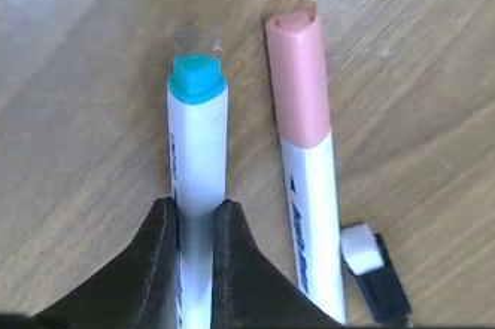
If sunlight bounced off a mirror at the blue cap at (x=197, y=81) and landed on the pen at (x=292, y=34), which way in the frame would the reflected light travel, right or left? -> Right
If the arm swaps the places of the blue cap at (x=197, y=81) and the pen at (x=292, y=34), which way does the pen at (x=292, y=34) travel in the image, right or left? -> Left
